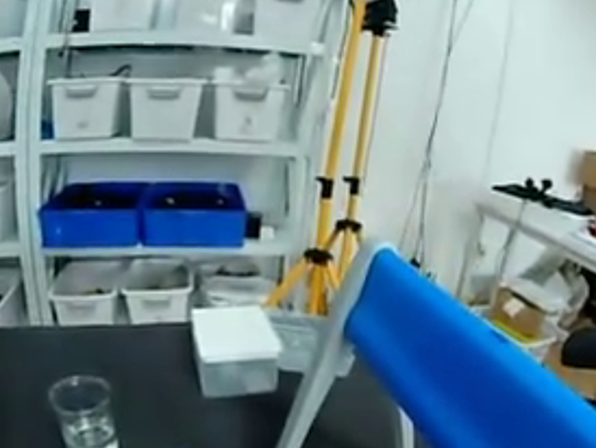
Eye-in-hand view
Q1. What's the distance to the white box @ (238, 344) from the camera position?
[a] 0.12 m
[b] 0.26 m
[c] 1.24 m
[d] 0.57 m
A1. d

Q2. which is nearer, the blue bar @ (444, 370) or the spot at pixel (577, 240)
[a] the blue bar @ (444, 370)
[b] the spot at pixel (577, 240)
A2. a

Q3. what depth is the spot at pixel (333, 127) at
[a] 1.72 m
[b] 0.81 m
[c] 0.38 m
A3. a

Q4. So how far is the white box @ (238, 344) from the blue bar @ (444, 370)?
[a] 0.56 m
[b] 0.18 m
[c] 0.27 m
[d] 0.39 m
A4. d

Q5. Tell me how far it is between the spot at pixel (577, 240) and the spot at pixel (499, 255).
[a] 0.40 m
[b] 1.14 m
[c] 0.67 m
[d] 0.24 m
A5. b

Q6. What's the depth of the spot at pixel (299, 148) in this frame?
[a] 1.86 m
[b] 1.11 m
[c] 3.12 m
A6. a

